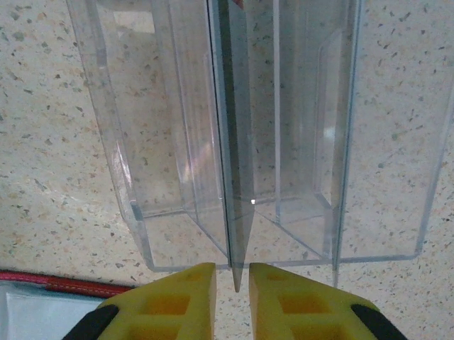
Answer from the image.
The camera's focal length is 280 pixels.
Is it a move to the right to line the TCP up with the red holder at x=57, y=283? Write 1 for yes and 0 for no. 0
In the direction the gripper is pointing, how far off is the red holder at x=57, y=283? 0.039 m
